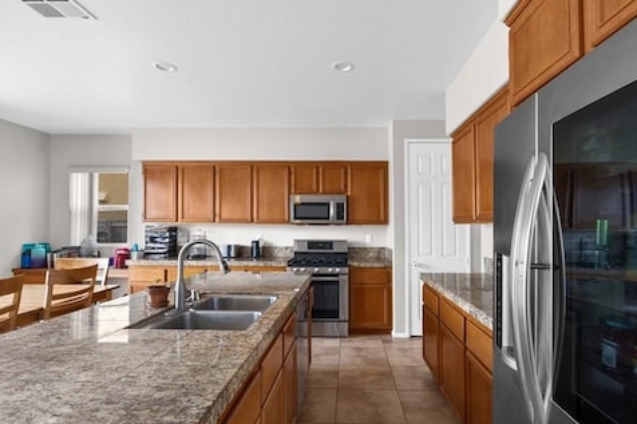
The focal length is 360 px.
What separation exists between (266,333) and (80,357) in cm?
57

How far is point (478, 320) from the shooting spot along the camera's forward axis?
1760 millimetres

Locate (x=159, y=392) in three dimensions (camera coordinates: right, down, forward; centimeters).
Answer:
(-37, 42, 86)

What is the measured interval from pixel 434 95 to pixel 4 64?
376cm

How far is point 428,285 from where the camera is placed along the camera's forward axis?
290 centimetres

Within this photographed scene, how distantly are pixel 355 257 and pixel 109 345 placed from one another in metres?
3.96

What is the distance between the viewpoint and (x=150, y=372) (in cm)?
98

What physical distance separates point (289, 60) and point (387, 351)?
3.02 meters

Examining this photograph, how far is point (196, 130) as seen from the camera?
5.16 m

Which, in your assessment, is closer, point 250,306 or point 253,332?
point 253,332

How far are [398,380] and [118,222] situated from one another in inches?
179

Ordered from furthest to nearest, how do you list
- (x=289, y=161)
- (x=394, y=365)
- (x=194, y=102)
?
(x=289, y=161) > (x=194, y=102) > (x=394, y=365)

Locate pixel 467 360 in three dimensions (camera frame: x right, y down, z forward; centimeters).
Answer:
(85, 85, 198)

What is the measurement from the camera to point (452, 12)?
2256 mm

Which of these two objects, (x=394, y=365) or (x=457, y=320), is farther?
(x=394, y=365)

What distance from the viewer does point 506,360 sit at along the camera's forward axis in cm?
120

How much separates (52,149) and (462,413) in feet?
20.4

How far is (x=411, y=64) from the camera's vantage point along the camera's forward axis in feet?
9.82

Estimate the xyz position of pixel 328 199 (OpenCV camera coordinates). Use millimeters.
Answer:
(149, -149, 4809)

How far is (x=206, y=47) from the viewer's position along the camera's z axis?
2807mm

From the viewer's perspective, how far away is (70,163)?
557cm

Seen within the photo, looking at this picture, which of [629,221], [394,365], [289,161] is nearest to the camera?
[629,221]

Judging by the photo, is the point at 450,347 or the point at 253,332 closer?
the point at 253,332
